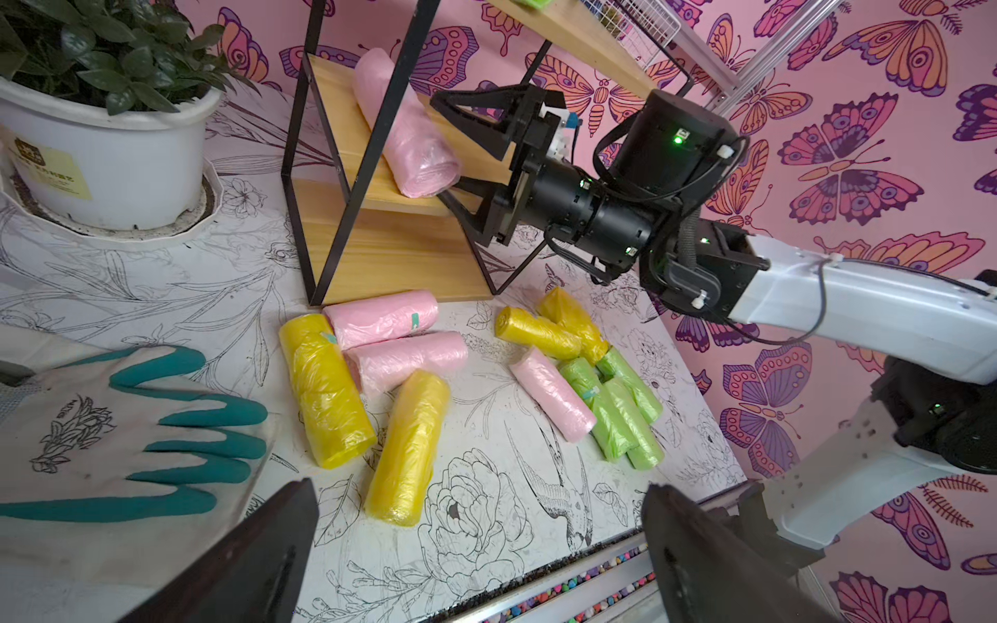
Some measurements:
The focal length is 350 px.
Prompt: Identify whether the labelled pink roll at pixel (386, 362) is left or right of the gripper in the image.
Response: Left

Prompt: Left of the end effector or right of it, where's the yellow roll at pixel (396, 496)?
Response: Left

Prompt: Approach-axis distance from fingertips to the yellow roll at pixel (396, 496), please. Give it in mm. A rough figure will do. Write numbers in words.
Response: One hundred forty-seven millimetres

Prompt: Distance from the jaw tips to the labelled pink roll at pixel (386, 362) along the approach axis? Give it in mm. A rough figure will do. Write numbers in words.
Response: Two hundred forty-five millimetres

